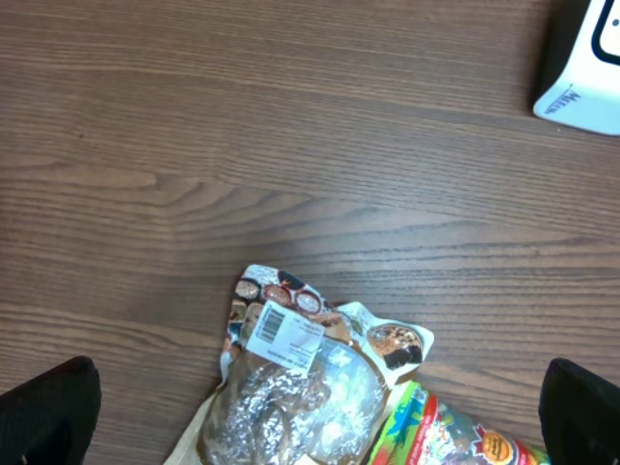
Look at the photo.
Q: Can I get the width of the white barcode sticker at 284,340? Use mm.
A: 48 mm
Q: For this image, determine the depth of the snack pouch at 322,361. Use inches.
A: 11.9 in
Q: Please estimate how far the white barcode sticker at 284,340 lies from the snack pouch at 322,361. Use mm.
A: 31 mm
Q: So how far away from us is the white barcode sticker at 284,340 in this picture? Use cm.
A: 30.5 cm
